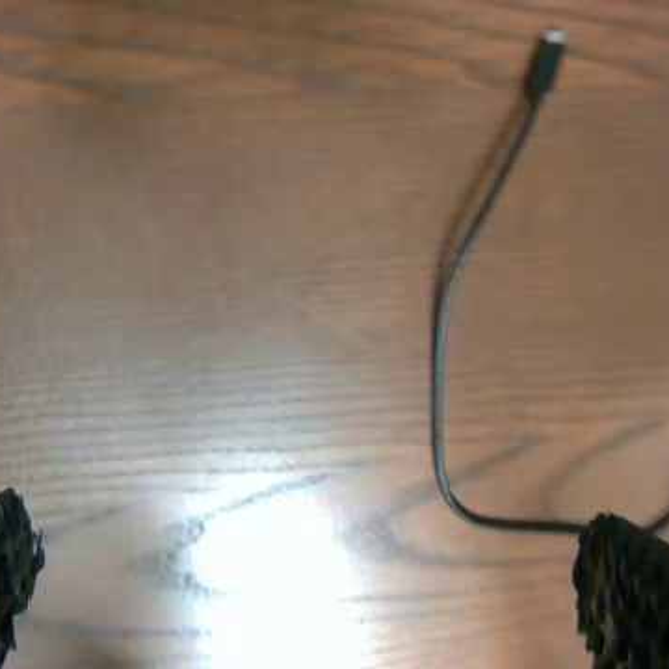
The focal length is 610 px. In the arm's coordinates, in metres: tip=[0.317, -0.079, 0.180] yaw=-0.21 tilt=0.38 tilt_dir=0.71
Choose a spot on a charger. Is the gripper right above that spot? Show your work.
Charger: pixel (439, 354)
Spot straight below the gripper: (205, 344)
Error right in the image: about 0.115 m
Error up in the image: about -0.008 m
Image right, in the arm's axes = (cos(yaw), sin(yaw)) = (cos(-0.21), sin(-0.21)) = (0.978, -0.208)
Image up, in the arm's axes = (-sin(yaw), cos(yaw)) = (0.208, 0.978)
Move = error right * image right + error up * image up = 0.115 * (0.978, -0.208) + (-0.008) * (0.208, 0.978) = (0.111, -0.032) m
Target = tip + move = (0.317, -0.079) + (0.111, -0.032) = (0.428, -0.111) m
Distance to move = sqrt(0.111^2 + (-0.032)^2) = 0.116 m
Lined up (within 0.02 m)? 0.116 >= 0.02, so no
